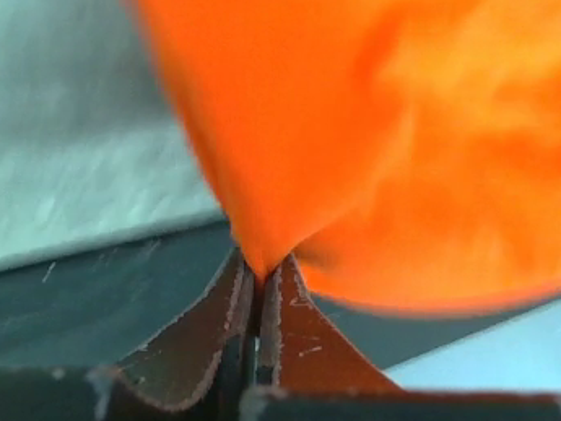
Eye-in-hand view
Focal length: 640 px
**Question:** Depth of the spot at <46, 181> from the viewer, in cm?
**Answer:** 19.7

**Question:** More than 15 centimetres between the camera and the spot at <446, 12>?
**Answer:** yes

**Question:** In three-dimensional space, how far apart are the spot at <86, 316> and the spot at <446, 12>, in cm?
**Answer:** 16.4

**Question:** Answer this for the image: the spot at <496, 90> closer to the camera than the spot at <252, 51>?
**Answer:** no

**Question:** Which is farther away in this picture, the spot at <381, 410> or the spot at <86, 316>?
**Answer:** spot at <86, 316>

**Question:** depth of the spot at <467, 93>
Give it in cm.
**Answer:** 22.5

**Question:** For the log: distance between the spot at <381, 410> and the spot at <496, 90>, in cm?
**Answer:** 21.9

